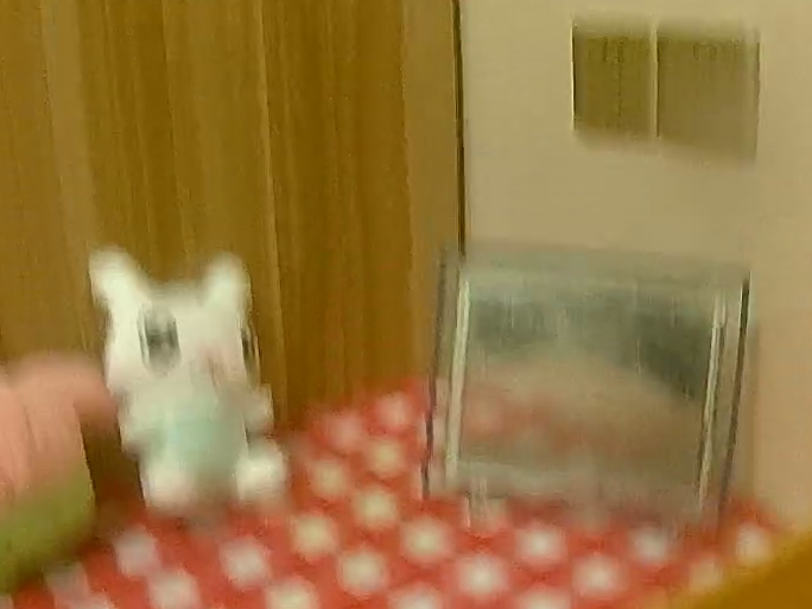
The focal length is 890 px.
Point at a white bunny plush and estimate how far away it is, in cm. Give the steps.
Position in the image: (178, 354)
Edges: (167, 284), (212, 501)
Size in pixels = sqrt((212 - 167)^2 + (501 - 284)^2) = 222 px
True size: about 15.7 cm
Depth = focal length * true size / size in pixels = 890 * 15.7 / 222 = 62.9 cm
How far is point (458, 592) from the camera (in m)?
0.531
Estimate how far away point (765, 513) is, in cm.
57.5
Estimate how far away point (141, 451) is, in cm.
62.0
